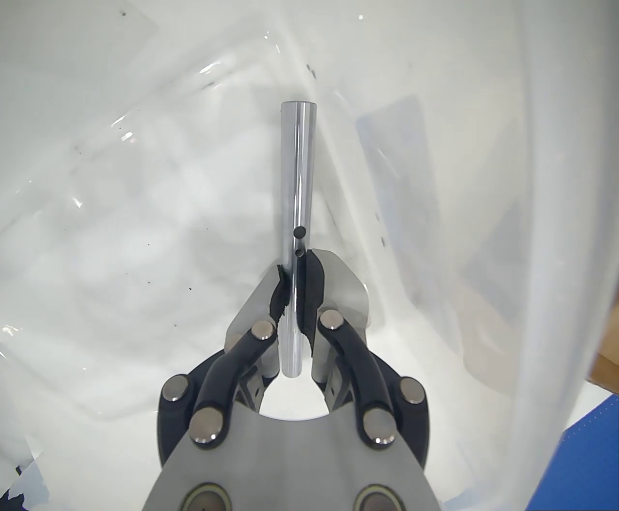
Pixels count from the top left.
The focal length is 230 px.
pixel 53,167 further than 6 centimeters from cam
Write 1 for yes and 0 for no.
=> 1
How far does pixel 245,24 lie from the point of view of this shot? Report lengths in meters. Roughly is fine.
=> Roughly 0.09 meters
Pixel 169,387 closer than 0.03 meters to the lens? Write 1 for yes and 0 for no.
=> 0
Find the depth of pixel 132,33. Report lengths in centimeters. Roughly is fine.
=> Roughly 9 centimeters
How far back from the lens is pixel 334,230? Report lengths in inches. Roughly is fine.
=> Roughly 5 inches
